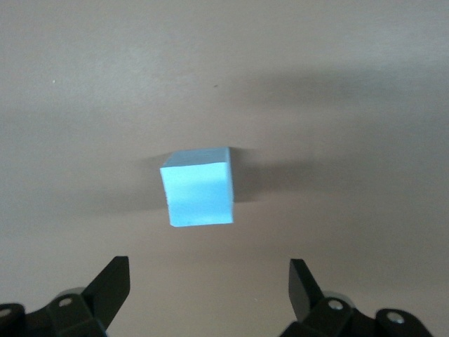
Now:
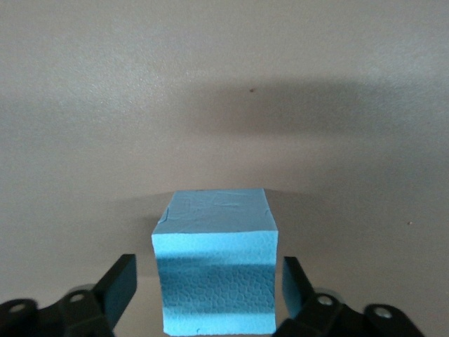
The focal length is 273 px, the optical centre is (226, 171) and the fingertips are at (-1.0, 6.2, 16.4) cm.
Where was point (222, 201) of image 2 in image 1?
[200, 153]
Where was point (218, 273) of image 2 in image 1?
[197, 188]
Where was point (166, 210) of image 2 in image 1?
[168, 159]
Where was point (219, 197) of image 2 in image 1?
[200, 152]
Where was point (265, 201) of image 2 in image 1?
[226, 152]
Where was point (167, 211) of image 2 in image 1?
[168, 159]
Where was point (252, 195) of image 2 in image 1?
[219, 150]
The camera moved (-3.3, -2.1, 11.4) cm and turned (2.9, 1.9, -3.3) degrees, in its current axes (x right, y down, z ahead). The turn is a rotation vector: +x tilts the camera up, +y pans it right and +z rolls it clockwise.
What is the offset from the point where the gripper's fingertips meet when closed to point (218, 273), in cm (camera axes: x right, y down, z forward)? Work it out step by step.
Same point in image 1: (197, 188)
Lens distortion: small
Without the rotation = (197, 188) rotated by (-2.9, -1.9, 3.3) degrees = (186, 200)
Disparity in y = 200 - 273 = -73 px
Pixels from centre = 200 - 171 = 29 px
Depth = (focal length · move down - pixels from centre · move ahead) / disparity = (273 · (-2.1) - 29 · 11.4) / (-73) = (-573.3 - 330.6) / (-73) = -903.9 / (-73) = 12.4 cm
Right of the camera = (x - centre x) · depth / focal length = (218 - 226) · 12.4 / 273 = -0.4 cm
Down from the camera = (y - centre y) · depth / focal length = (273 - 171) · 12.4 / 273 = 4.6 cm
From the fingertips = (right, down, depth) - fingertips = (-0.4, 4.6, 12.4) - (-1.0, 6.2, 16.4) = (0.6, -1.6, -4.0) cm
Is that point where the fingertips would close? no
